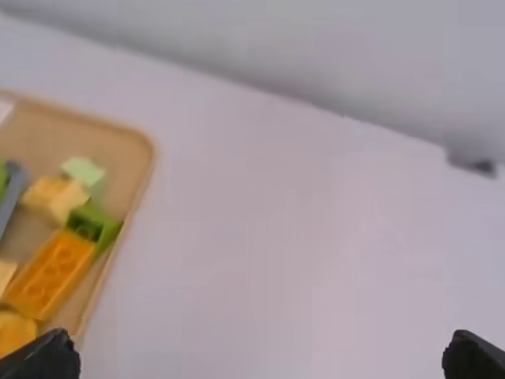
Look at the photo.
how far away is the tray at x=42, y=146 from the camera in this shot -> 365 mm
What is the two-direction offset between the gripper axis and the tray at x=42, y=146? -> 198 mm left; 36 mm down
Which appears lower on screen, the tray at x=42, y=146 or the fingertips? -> the fingertips
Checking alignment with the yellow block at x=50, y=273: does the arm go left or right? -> left
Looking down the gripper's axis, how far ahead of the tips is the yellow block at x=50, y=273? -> 166 mm
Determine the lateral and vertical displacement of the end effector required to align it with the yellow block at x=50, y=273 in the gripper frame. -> 150 mm left; 95 mm down
